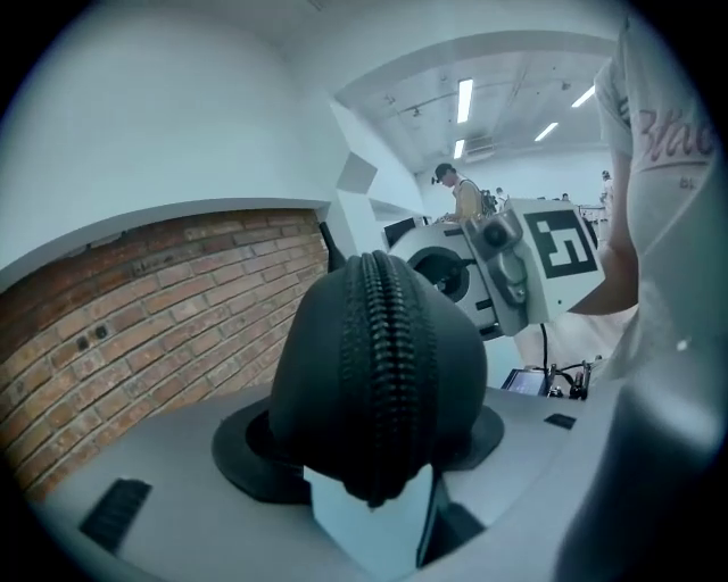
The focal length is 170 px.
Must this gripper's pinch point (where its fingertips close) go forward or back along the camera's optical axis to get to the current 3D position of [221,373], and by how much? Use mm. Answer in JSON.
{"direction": "forward", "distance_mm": 340}

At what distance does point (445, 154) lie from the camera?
285.6 cm

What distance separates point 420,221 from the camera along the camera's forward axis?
1.807 metres

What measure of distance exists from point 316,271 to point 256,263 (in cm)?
34.5

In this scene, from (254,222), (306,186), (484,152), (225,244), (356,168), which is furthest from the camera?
(484,152)

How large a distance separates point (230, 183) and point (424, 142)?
3335 millimetres

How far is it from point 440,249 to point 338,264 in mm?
550

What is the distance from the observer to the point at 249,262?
61.4cm

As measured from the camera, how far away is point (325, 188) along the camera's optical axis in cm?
91.2

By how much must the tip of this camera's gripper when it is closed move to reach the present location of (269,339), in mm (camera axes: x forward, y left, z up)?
(521, 382, -143)

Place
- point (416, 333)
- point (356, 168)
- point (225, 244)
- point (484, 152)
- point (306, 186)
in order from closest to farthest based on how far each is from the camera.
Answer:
point (416, 333) < point (225, 244) < point (306, 186) < point (356, 168) < point (484, 152)

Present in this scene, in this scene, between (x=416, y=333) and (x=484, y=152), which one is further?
(x=484, y=152)

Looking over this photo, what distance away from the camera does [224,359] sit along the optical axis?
47.1 centimetres

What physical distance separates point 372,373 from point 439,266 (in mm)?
106

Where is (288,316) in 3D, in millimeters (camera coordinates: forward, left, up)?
(732, 330, -116)

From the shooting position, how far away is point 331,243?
69.4cm

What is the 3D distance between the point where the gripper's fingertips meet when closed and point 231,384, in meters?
0.643

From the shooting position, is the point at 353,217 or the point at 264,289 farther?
the point at 353,217

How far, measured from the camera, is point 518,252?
0.325ft

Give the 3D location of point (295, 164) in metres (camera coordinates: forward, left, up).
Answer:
(0.714, 0.333, 0.633)

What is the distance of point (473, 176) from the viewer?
2983 mm

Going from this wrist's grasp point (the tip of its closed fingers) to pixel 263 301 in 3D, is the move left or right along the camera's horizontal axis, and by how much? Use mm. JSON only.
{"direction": "left", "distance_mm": 407}

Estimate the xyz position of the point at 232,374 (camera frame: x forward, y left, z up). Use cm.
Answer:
(48.1, 45.0, -29.3)

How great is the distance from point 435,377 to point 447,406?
0.017 m

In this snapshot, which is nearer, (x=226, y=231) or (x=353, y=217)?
(x=226, y=231)

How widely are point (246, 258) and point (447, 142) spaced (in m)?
3.832

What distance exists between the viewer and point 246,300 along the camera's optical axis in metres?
0.580
